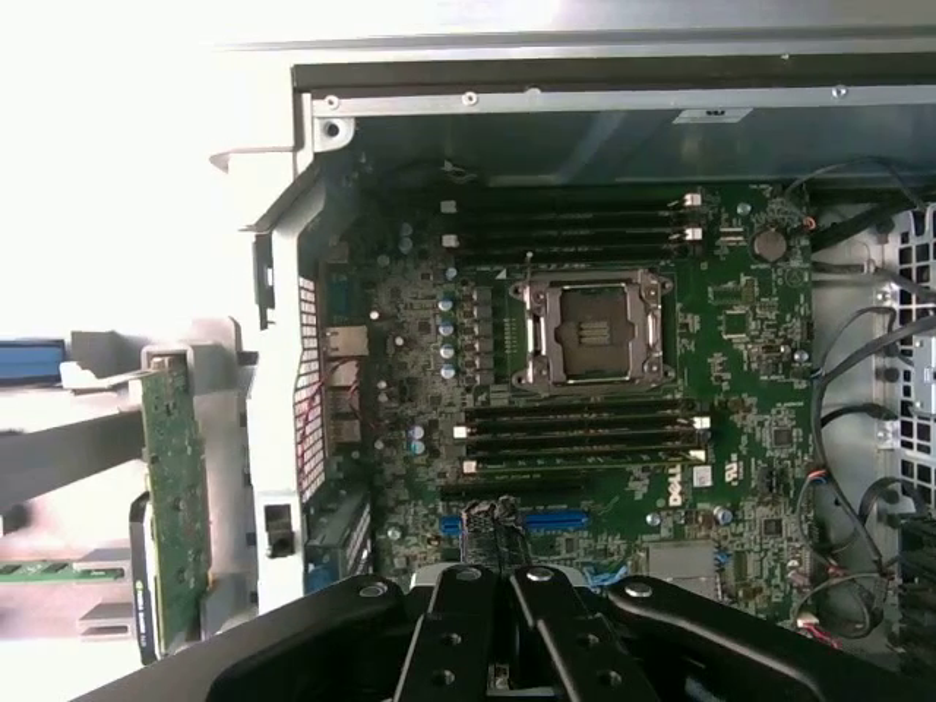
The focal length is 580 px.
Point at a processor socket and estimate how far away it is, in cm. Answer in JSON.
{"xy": [593, 322], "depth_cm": 35.8}
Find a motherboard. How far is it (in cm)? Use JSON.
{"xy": [587, 354], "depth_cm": 35.9}
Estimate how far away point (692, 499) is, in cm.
36.8
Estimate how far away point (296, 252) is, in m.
0.222
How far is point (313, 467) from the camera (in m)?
0.299
